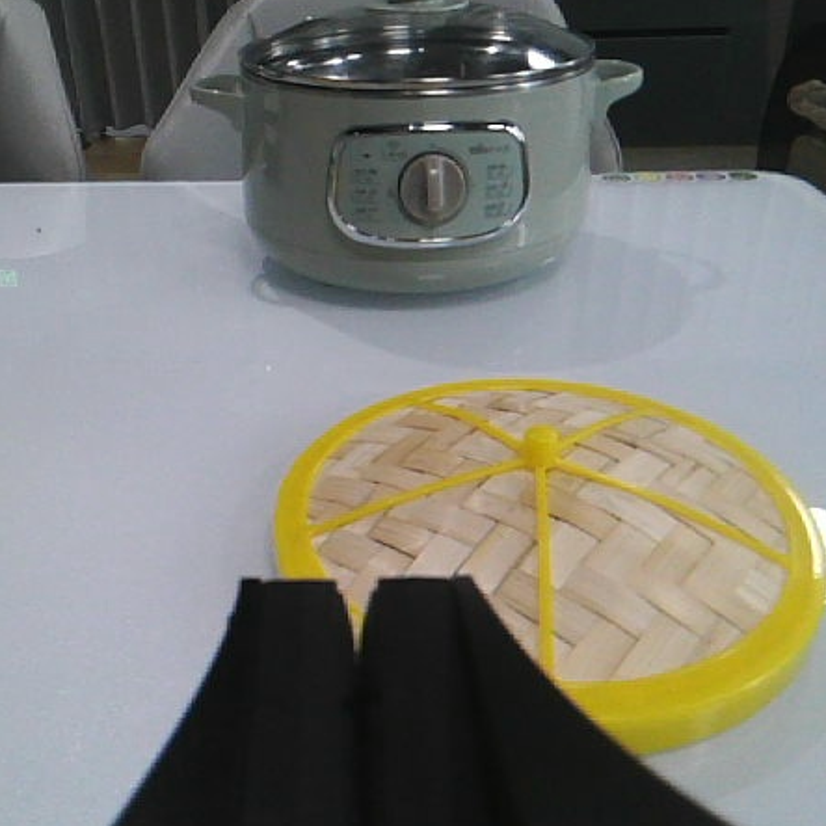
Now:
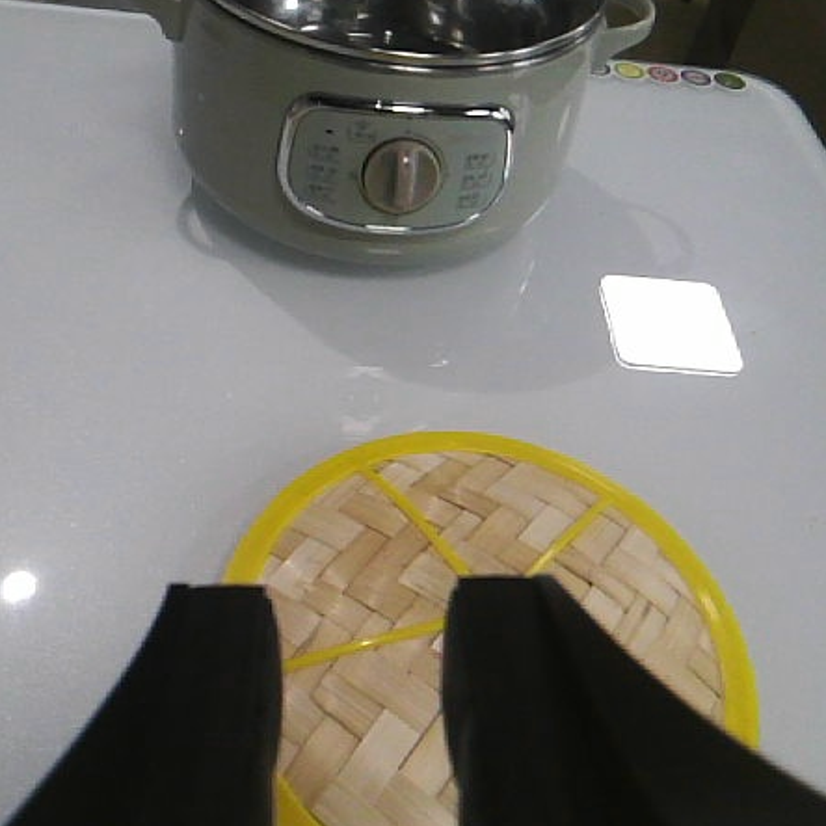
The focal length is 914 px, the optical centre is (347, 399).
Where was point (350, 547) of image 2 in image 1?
[403, 441]
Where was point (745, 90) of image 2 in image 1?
[758, 180]
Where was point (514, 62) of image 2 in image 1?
[517, 83]
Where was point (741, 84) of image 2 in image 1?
[754, 177]
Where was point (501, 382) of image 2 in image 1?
[546, 362]
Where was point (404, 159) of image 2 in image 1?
[432, 170]
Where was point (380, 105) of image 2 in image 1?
[408, 128]
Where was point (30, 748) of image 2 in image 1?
[108, 605]
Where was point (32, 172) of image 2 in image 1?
[129, 269]
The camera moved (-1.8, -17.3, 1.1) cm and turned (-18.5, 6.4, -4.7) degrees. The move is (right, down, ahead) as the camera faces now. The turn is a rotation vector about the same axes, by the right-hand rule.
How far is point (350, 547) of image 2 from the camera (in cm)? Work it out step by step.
In image 1: (403, 441)
Lens distortion: small
Without the rotation = (403, 441) rotated by (18.5, -6.4, 4.7) degrees = (309, 140)
Disparity in y = 140 - 547 = -407 px
Pixels from centre = 140 - 399 = -259 px
Depth = (focal length * move down - pixels from centre * move ahead) / disparity = (914 * (-17.3) - (-259) * 1.1) / (-407) = (-15812.2 - (-284.9)) / (-407) = -15527.3 / (-407) = 38.2 cm
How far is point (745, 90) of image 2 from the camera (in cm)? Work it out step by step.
In image 1: (758, 180)
Lens distortion: small
Without the rotation = (758, 180) rotated by (18.5, -6.4, 4.7) degrees = (716, -115)
Disparity in y = -115 - 90 = -205 px
Pixels from centre = -115 - 399 = -514 px
Depth = (focal length * move down - pixels from centre * move ahead) / disparity = (914 * (-17.3) - (-514) * 1.1) / (-205) = (-15812.2 - (-565.4)) / (-205) = -15246.8 / (-205) = 74.4 cm
